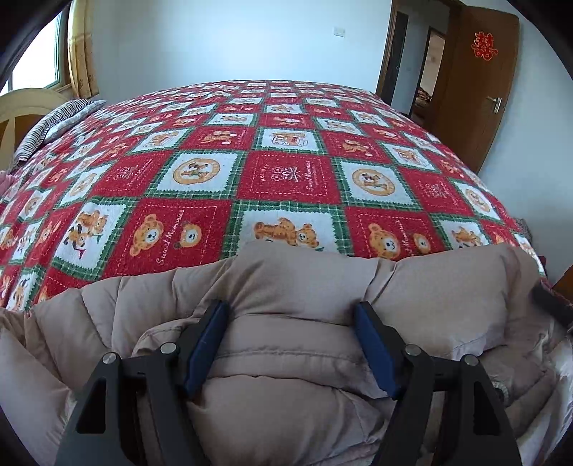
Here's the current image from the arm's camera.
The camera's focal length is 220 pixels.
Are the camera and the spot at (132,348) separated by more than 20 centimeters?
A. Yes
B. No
B
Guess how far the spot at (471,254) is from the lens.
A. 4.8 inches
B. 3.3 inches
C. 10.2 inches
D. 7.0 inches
A
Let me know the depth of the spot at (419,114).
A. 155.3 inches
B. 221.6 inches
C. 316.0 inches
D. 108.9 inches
D
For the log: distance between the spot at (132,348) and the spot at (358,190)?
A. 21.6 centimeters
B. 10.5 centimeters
A
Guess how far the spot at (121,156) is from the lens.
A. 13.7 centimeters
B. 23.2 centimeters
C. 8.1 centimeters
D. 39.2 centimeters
B
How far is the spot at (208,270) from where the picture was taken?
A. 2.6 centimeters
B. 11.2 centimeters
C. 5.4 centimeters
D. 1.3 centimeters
B
